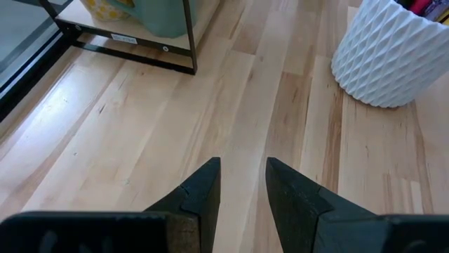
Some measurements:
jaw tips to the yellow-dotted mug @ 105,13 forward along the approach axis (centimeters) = 22.9
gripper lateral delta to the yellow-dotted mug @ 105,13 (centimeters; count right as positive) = -16.8
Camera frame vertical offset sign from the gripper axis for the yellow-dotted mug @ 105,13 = up
